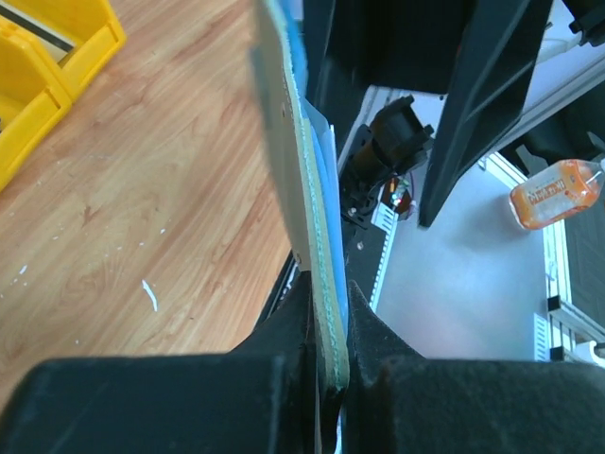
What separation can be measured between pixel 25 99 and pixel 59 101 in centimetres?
3.9

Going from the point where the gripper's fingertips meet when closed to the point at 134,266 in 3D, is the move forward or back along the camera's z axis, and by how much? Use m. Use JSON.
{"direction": "forward", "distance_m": 0.272}

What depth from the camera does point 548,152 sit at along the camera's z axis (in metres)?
2.122

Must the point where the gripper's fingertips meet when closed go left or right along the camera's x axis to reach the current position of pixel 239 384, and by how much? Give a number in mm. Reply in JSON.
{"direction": "left", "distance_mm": 17}

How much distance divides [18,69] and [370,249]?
441 mm

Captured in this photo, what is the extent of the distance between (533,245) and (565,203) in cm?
12.2

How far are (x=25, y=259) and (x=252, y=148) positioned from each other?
28.9cm

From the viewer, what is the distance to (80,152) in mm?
442

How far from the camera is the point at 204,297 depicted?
0.441 m

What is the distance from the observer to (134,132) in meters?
0.483

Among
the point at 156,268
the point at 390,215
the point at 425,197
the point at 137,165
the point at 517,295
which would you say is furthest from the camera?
the point at 517,295

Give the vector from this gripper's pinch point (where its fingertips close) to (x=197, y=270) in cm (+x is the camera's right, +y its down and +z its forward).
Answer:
(-12.4, 2.6, 30.1)

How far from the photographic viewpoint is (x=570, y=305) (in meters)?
0.756

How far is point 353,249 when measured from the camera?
0.566 meters

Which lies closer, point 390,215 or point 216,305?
point 216,305

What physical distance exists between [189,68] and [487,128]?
497mm

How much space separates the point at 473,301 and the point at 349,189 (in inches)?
11.07

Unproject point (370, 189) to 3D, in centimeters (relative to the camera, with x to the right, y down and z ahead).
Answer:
(10.4, -5.7, 61.7)

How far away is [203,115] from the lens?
54.2cm

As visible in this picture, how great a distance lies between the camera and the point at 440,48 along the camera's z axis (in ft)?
0.555

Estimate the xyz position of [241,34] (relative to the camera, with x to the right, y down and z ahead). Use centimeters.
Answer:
(-9.3, -29.9, 64.5)

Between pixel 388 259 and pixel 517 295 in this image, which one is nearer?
pixel 388 259

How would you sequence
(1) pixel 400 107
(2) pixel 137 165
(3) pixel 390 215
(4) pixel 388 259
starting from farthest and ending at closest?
1. (3) pixel 390 215
2. (4) pixel 388 259
3. (1) pixel 400 107
4. (2) pixel 137 165

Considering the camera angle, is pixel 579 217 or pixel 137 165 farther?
pixel 579 217

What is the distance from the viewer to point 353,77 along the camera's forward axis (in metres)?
0.169

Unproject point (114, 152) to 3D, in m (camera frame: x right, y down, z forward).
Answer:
(-0.203, -0.081, 0.461)

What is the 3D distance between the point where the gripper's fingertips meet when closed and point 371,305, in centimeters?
40.9
